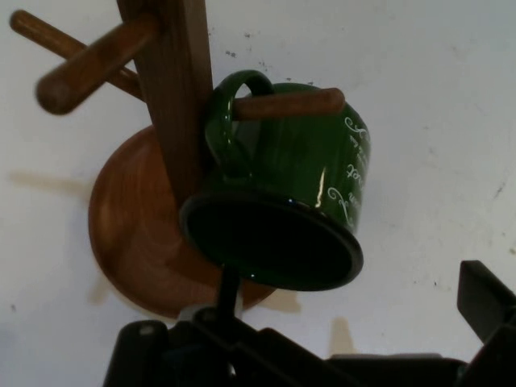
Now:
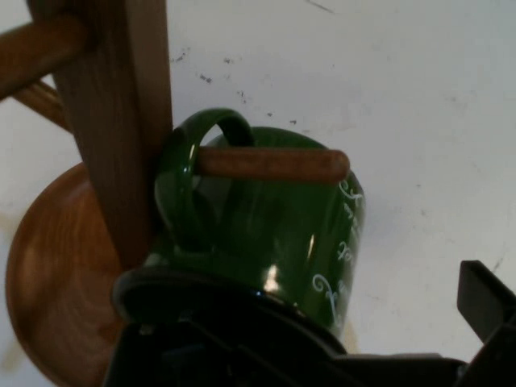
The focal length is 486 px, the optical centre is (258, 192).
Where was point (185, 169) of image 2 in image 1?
[226, 117]
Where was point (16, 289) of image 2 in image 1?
[98, 237]
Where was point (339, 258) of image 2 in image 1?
[348, 176]
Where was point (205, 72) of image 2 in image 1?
[229, 48]
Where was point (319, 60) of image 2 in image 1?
[329, 25]
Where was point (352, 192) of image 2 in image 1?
[356, 127]
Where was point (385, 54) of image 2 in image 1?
[389, 14]
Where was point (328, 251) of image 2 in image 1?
[339, 170]
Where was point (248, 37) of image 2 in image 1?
[264, 12]
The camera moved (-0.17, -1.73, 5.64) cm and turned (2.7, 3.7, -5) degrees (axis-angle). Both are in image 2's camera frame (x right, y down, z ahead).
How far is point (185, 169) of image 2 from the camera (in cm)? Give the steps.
In image 1: (226, 117)
Lens distortion: small
Without the rotation = (226, 117) rotated by (-2.7, -3.7, 5) degrees = (200, 136)
Parallax in y = 136 − 169 = -33 px
Pixels from centre = 136 − 192 = -56 px
Depth = (focal length × move down − pixels from centre × move ahead) / parallax = (486 × (-1.73) − (-56) × 5.64) / (-33) = (-840.78 − (-315.84)) / (-33) = -524.94 / (-33) = 15.9 cm
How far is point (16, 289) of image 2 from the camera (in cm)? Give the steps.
In image 1: (98, 237)
Lens distortion: small
Without the rotation = (98, 237) rotated by (-2.7, -3.7, 5) degrees = (57, 246)
Parallax in y = 246 − 289 = -43 px
Pixels from centre = 246 − 192 = 54 px
Depth = (focal length × move down − pixels from centre × move ahead) / parallax = (486 × (-1.73) − 54 × 5.64) / (-43) = (-840.78 − 304.56) / (-43) = -1145.34 / (-43) = 26.6 cm
